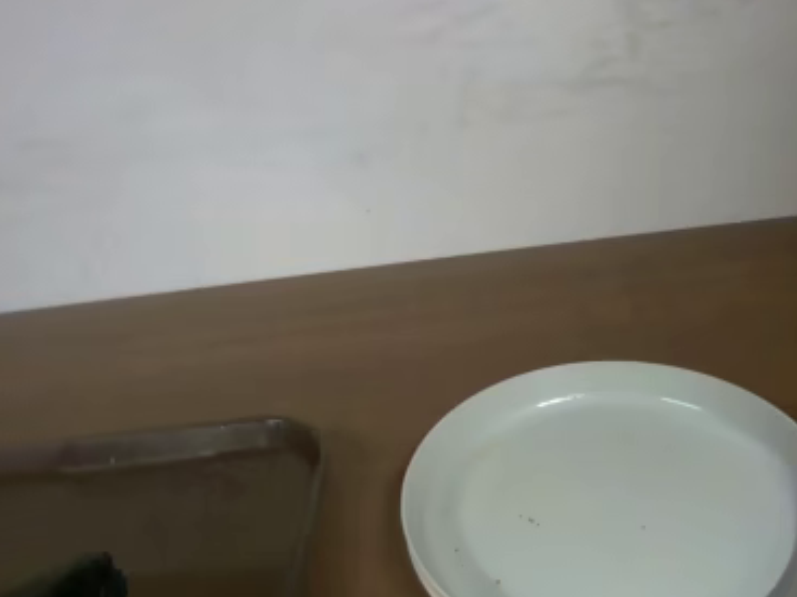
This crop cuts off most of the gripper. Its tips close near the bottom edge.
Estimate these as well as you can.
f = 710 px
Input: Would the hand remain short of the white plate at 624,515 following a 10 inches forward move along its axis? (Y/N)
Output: N
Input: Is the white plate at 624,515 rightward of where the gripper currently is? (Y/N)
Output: Y
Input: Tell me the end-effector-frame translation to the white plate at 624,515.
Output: right: 3.0 inches, down: 5.4 inches and forward: 7.3 inches
